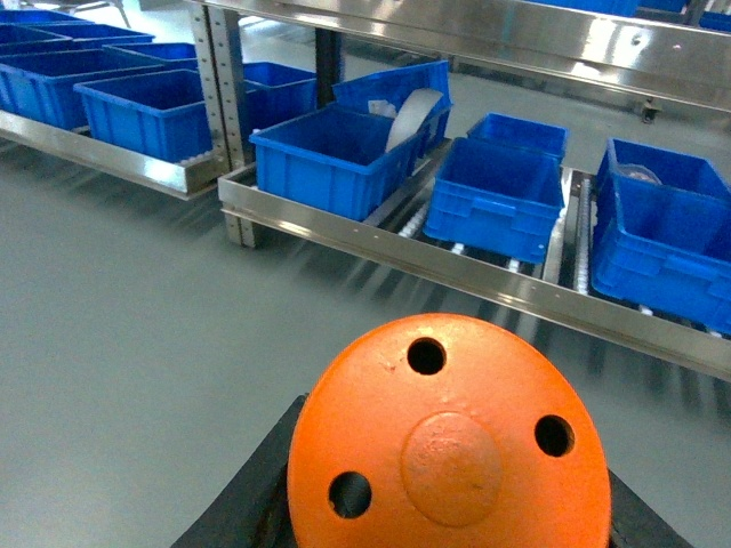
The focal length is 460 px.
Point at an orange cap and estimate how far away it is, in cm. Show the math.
Location: (448, 443)
Edge pixels: (296, 430), (595, 430)
Size in the image = 595 - 296 = 299 px
True size: about 4.5 cm
Distance = focal length * true size / size in the image = 460 * 4.5 / 299 = 6.9 cm
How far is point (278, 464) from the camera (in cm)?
7.2
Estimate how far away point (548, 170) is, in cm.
144.0
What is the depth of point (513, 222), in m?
1.139
